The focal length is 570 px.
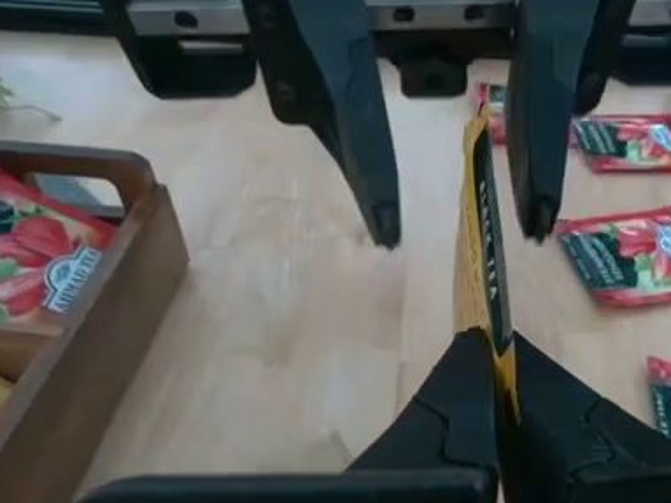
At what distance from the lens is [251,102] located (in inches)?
16.23

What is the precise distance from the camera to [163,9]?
0.162m

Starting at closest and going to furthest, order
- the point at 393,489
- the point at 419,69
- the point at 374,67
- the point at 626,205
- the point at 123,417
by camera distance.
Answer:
the point at 393,489 < the point at 374,67 < the point at 419,69 < the point at 123,417 < the point at 626,205

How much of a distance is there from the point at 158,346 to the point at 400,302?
10.8cm

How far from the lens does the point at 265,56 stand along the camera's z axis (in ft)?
0.516

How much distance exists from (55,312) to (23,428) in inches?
1.96

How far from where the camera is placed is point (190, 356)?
10.08 inches

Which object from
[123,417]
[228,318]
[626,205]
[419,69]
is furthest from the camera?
[626,205]

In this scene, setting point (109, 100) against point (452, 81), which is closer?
point (452, 81)

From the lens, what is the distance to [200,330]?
0.266 m

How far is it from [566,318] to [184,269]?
0.183m

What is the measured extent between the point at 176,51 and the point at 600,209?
0.783 feet

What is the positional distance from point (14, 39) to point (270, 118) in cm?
25.4

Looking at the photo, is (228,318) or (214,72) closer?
(214,72)

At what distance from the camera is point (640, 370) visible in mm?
229

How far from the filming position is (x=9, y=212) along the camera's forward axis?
0.239 meters

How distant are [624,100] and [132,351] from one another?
36.3 centimetres

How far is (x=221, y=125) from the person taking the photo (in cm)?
39.2

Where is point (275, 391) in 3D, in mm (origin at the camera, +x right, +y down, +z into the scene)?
(-23, 57, 240)

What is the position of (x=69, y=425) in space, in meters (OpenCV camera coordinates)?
(-0.087, 0.058, 0.205)

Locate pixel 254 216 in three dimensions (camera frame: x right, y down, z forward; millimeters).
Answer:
(-42, -19, 322)

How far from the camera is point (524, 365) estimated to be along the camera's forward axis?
83mm

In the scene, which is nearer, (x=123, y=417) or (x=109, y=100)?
(x=123, y=417)
